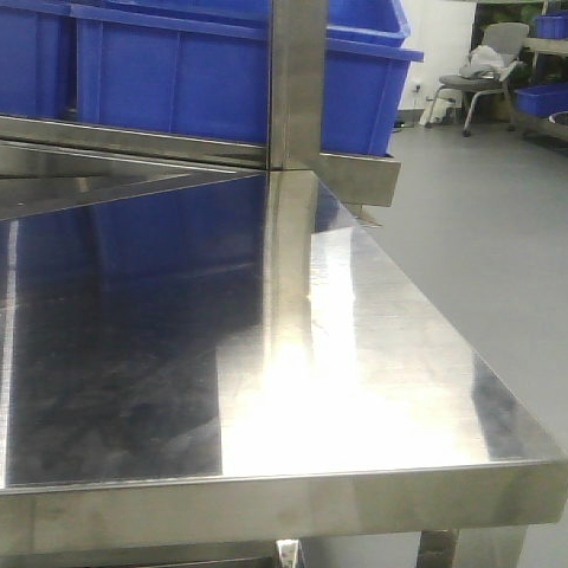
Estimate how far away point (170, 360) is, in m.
0.348
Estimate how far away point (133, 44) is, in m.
0.782
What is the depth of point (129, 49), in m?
0.783
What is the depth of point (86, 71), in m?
0.796
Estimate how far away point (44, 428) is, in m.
0.294
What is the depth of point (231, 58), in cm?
78.9
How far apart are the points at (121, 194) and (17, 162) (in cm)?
14.3
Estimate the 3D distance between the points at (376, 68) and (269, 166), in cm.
20.7
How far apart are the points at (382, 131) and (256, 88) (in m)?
0.199
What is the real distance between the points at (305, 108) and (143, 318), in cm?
45.0
